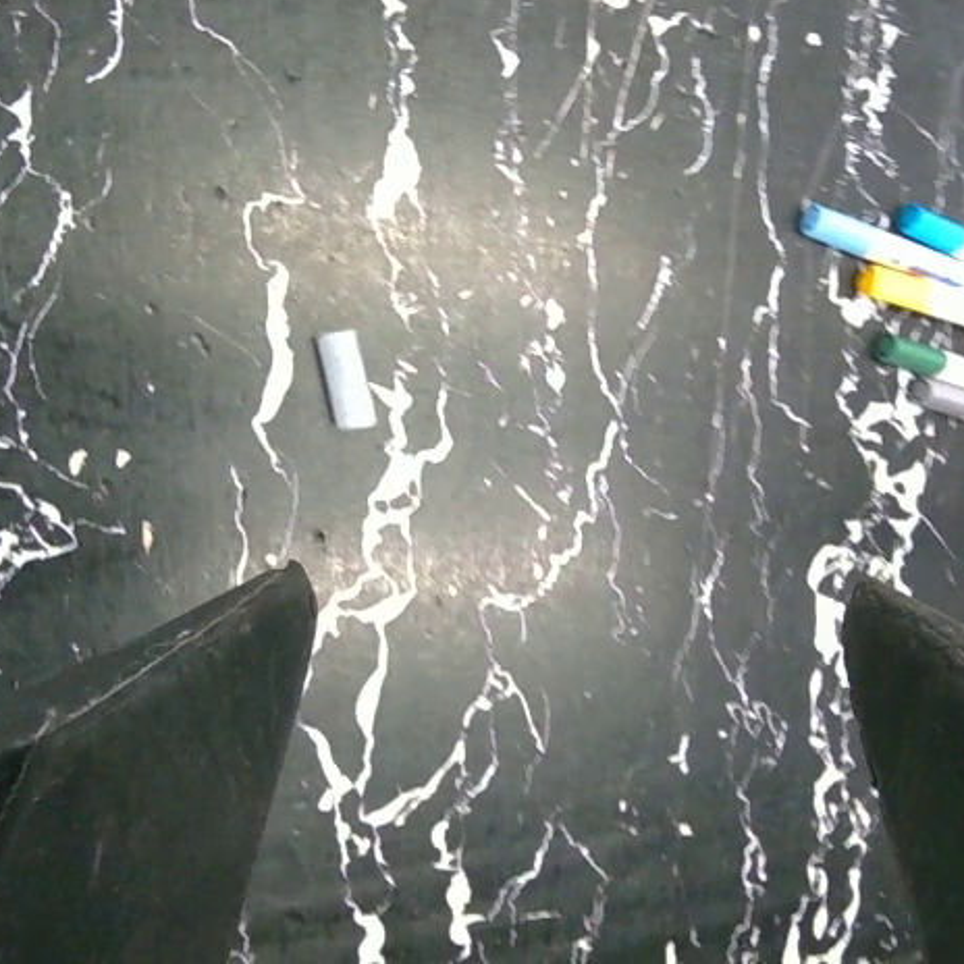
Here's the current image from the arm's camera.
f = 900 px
Fingertips: closer than 400 mm to the pen cap located at 921,225? Return a boolean.
true
Please tell me the depth of the grey cap located at 940,393 as seen from the camera. Measure in millimetres. Roughly is fine.
It's roughly 376 mm from the lens.
Left or right: which way must the jaws travel to line up with the grey cap located at 940,393?
The grey cap located at 940,393? right.
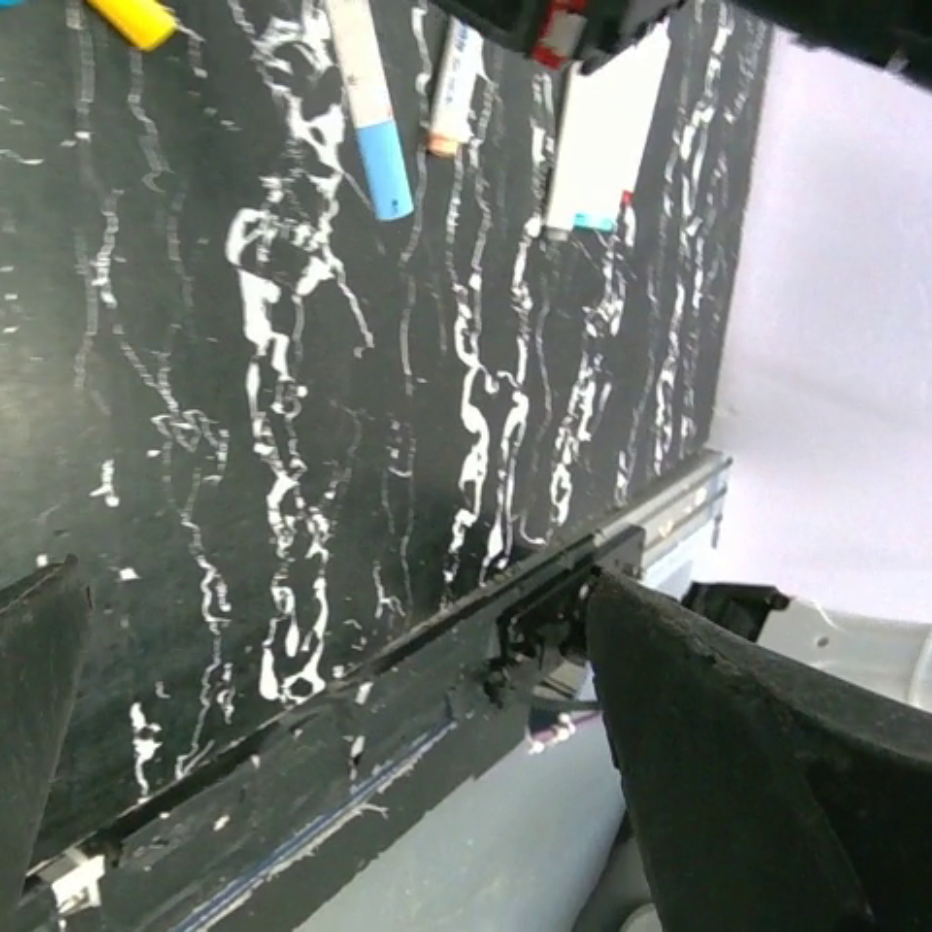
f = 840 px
Fingertips: closer than 500 mm to the blue cap located at 379,136? Return a boolean.
true
